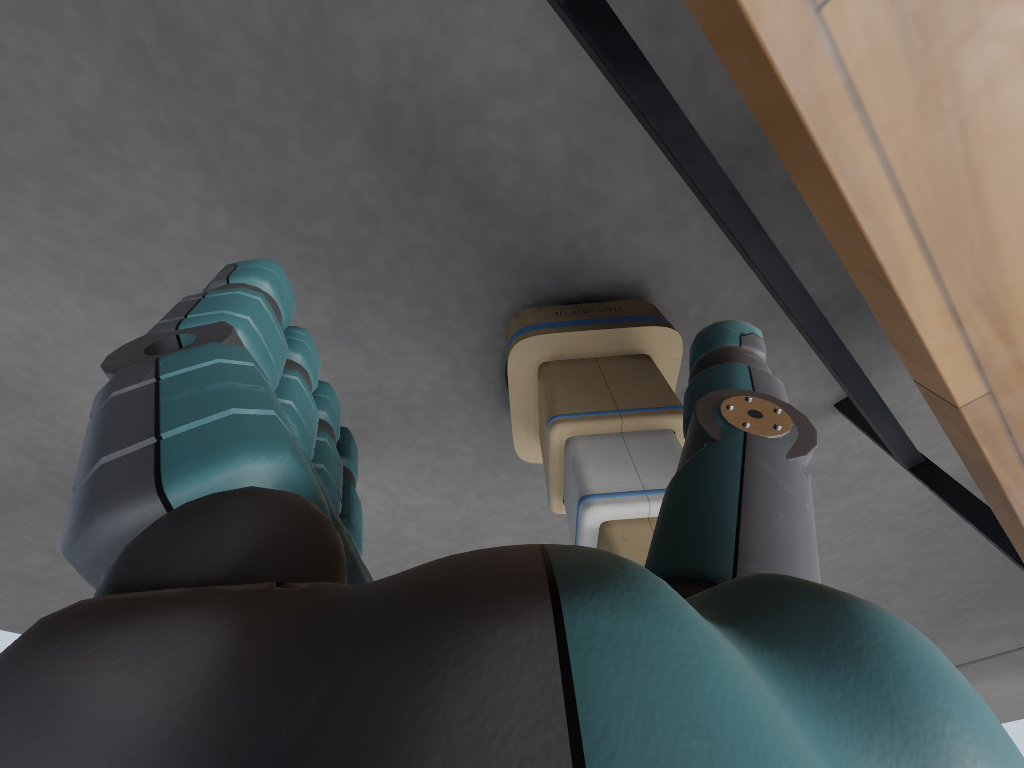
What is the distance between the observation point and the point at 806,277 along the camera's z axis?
117.8cm

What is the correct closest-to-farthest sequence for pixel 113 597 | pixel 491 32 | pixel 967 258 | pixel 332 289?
pixel 113 597 → pixel 967 258 → pixel 491 32 → pixel 332 289

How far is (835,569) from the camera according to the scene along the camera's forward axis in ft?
7.32

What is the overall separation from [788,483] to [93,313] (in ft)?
5.62

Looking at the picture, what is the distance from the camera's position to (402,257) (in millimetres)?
1092

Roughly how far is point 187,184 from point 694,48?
49.54 inches

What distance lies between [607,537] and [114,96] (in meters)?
1.43

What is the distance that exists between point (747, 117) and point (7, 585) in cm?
374.9

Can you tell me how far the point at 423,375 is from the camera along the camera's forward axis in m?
1.33

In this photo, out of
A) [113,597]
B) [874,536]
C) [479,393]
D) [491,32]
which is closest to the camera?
[113,597]

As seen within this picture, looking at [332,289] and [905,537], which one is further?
[905,537]

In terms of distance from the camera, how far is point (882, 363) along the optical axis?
138.1cm

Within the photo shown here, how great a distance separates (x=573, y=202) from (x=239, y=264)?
102.9 cm

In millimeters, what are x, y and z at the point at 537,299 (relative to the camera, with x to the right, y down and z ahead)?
(79, -262, 1183)

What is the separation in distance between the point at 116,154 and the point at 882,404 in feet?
6.81

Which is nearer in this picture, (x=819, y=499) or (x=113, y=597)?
(x=113, y=597)

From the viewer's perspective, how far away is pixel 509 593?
0.03 metres

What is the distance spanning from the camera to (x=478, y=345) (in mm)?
1268

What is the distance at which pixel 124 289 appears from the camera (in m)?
1.11

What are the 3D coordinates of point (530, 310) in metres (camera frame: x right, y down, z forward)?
(0.057, -0.225, 1.168)

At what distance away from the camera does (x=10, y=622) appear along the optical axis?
2188mm

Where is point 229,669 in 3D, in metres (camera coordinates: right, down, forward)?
(-0.023, 0.023, 0.031)

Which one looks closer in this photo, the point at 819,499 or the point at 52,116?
the point at 52,116
